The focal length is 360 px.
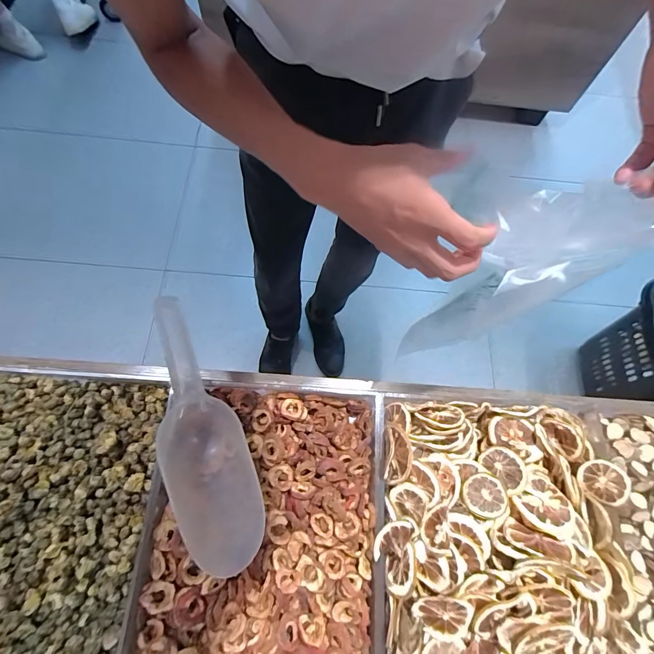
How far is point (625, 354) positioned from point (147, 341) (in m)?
1.543

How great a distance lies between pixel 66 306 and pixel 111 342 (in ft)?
0.806

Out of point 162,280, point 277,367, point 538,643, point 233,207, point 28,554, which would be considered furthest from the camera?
point 233,207

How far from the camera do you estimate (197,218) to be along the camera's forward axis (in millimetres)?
1418

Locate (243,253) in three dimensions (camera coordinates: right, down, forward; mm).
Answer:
(-342, -303, 1476)

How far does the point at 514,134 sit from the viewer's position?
1.816 meters

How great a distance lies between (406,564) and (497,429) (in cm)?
14.5

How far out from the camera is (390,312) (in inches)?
51.65

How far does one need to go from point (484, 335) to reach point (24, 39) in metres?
2.458

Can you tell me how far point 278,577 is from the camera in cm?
29.1

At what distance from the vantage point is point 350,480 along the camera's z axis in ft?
1.116

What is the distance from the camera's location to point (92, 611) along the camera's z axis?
292mm

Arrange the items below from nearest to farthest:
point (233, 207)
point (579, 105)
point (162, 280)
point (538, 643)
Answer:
1. point (538, 643)
2. point (162, 280)
3. point (233, 207)
4. point (579, 105)

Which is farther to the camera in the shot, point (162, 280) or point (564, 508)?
point (162, 280)

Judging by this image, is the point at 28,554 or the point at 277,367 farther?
the point at 277,367

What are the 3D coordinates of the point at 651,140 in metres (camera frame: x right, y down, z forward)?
(0.272, -0.157, 0.302)

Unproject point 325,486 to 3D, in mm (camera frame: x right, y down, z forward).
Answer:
(-1, 145, 327)

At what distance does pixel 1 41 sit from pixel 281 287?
2.084m

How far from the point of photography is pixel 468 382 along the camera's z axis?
129.4cm

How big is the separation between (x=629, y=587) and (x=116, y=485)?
0.439 m

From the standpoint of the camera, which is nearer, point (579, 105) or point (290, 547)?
point (290, 547)

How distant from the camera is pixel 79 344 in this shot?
1.340m

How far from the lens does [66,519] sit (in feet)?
1.025
